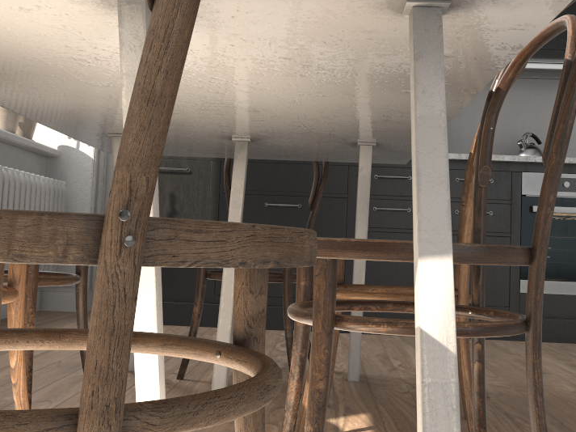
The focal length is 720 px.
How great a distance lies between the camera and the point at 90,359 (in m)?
0.39

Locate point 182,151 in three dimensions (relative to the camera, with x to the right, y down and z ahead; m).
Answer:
(-0.37, -0.22, 2.50)

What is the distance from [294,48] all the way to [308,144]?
1.07 m

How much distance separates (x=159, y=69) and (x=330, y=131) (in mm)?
1568

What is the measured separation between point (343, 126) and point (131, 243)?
150 centimetres

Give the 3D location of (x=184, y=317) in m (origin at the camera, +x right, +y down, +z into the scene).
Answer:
(-0.54, 0.53, 3.74)

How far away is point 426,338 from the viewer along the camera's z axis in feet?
2.38

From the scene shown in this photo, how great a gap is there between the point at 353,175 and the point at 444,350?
3052 mm

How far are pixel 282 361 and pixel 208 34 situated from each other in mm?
1852

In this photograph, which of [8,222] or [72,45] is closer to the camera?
[8,222]

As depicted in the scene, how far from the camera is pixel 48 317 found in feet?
12.8

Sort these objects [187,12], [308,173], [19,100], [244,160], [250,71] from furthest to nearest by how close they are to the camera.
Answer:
1. [308,173]
2. [244,160]
3. [19,100]
4. [250,71]
5. [187,12]

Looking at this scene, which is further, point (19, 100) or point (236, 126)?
point (236, 126)

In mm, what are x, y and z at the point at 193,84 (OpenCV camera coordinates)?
(-189, -262, 1426)

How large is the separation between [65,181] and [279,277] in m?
2.44

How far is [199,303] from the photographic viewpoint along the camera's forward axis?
2314 mm

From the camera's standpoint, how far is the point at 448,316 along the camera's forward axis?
2.40 ft

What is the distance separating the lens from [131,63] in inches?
36.8

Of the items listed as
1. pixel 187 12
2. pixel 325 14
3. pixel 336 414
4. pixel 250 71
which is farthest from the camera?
pixel 336 414

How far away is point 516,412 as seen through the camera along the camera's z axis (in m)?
2.01

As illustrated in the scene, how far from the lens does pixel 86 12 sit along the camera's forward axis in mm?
997

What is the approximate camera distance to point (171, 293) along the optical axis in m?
3.76

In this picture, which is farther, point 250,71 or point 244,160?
point 244,160
